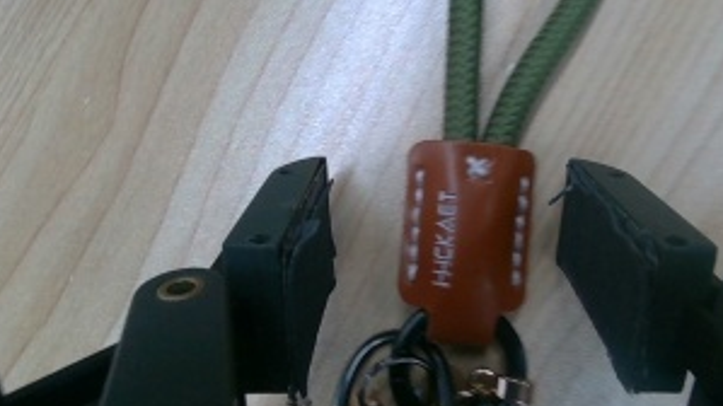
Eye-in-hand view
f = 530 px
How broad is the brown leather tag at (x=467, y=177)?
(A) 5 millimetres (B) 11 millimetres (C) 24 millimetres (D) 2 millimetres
(C) 24 millimetres

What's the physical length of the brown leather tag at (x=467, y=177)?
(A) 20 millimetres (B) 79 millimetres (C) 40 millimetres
(C) 40 millimetres

